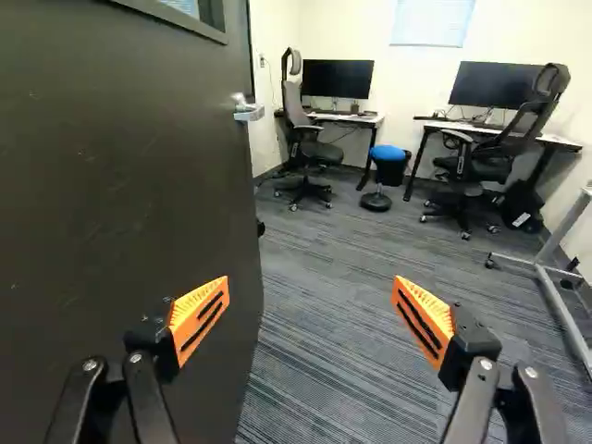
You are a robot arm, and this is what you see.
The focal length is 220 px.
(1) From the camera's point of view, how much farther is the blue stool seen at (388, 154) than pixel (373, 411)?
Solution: approx. 1.06 m
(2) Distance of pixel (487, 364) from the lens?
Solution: approx. 0.10 m
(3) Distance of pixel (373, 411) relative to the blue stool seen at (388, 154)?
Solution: approx. 1.81 m
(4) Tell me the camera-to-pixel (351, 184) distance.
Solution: approx. 2.82 m
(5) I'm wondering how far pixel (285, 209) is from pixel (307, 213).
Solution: approx. 0.23 m
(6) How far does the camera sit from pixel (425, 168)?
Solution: approx. 2.78 m
